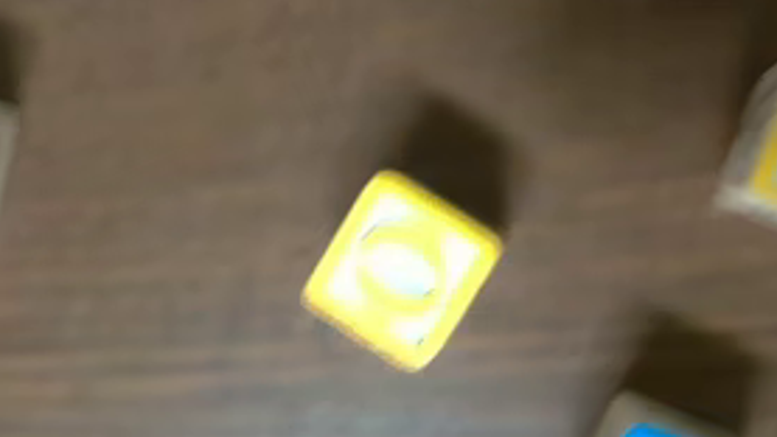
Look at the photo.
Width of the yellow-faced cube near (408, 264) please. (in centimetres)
~3.0 cm.
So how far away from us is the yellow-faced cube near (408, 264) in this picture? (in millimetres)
~181 mm.
